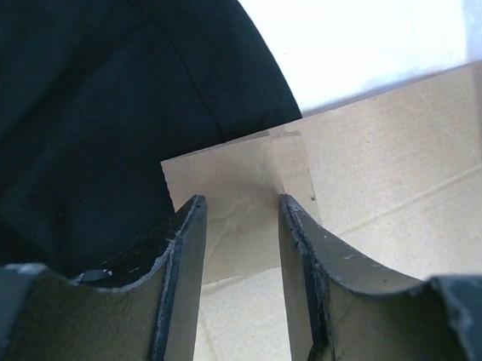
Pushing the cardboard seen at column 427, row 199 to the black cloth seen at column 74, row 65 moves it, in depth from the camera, closer
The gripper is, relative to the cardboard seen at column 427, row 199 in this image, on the left.
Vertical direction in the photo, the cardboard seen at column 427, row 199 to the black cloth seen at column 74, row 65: up.
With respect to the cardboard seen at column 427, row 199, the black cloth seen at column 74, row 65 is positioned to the left in the frame.
